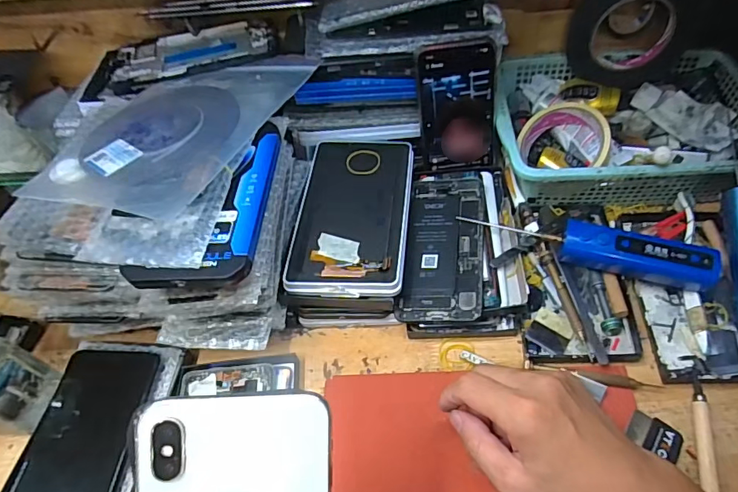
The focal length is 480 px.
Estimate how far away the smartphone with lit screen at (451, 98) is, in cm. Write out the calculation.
Opposite edges: (455, 43), (461, 169)
Real span ≈ 12.4 cm
Apparent span = sqrt((461 - 455)^2 + (169 - 43)^2) = 126 px
Distance = focal length * real span / apparent span = 480 * 12.4 / 126 = 47.2 cm
